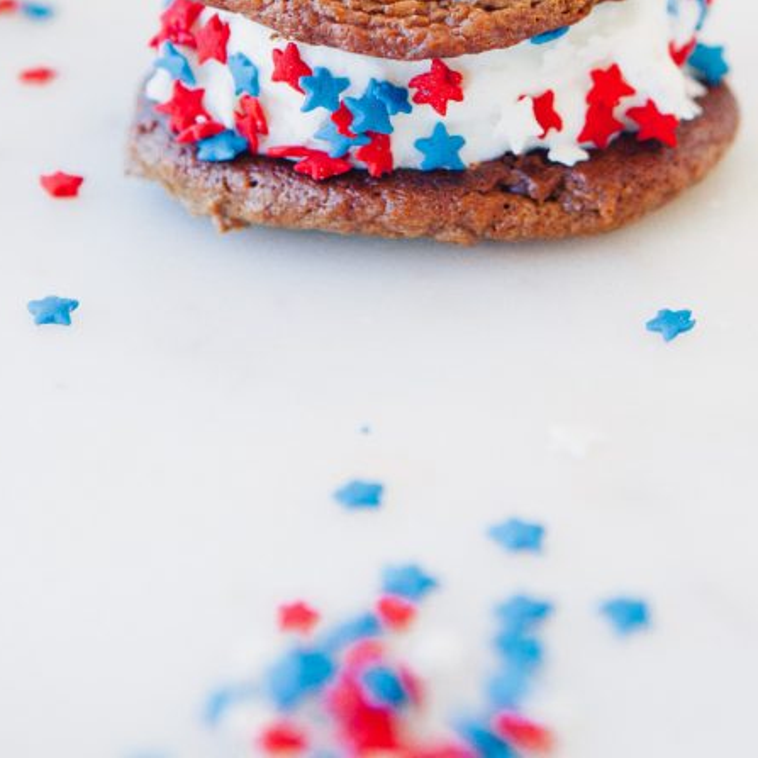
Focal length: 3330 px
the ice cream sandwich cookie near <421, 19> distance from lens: 0.363 meters
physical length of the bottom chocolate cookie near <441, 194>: 0.064 meters
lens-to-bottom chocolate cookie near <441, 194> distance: 0.370 meters
